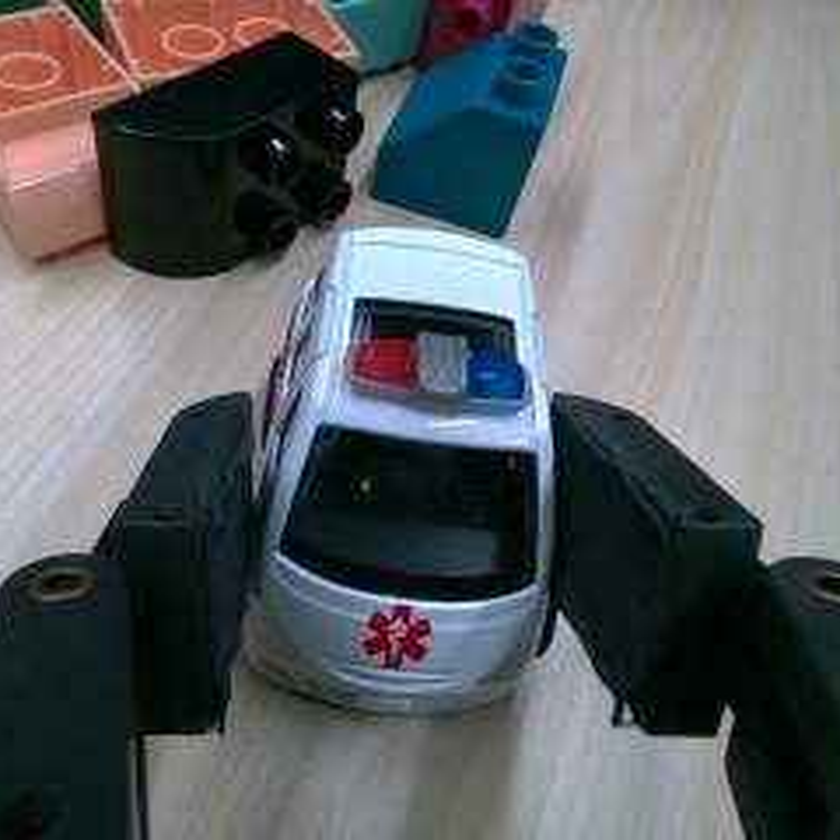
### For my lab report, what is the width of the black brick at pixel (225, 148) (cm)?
3.6 cm or so.

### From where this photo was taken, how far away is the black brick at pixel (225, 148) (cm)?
Somewhere near 13.0 cm.

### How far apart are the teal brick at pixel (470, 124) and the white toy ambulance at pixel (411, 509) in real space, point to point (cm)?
Straight line: 9.7 cm.

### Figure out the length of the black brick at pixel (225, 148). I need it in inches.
I'd put the black brick at pixel (225, 148) at 2.0 in.

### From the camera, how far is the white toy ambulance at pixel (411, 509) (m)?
Somewhere near 0.087 m.

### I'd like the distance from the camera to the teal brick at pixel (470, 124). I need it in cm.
Maybe 15.2 cm.

